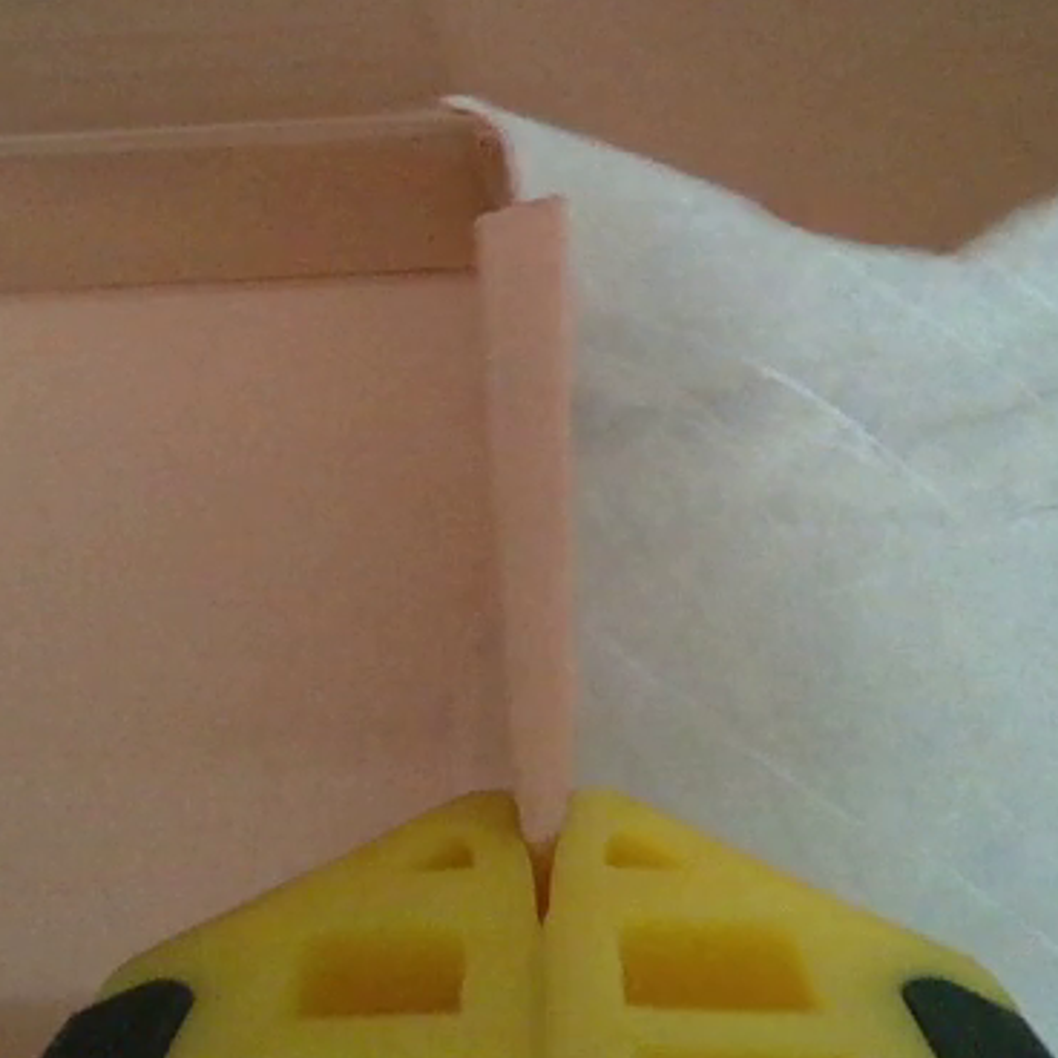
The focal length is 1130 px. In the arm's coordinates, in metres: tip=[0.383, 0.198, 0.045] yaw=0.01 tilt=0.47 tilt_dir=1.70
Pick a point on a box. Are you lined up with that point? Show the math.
Box: at (93, 429)
Spot straight below the gripper: (558, 755)
Gap right in the picture ≈ -0.052 m
Gap up in the picture ≈ 0.036 m
Picture right, in the arm's axes = (cos(yaw), sin(yaw)) = (cos(0.01), sin(0.01)) = (1.000, 0.010)
Picture up, in the arm's axes = (-sin(yaw), cos(yaw)) = (-0.010, 1.000)
Move = gap right * picture right + gap up * picture up = -0.052 * (1.000, 0.010) + 0.036 * (-0.010, 1.000) = (-0.052, 0.035) m
Goal = tip + move = (0.383, 0.198) + (-0.052, 0.035) = (0.331, 0.233) m
Length of the move = sqrt((-0.052)^2 + 0.035^2) = 0.063 m
Lined up (within 0.02 m)? 0.063 >= 0.02, so no
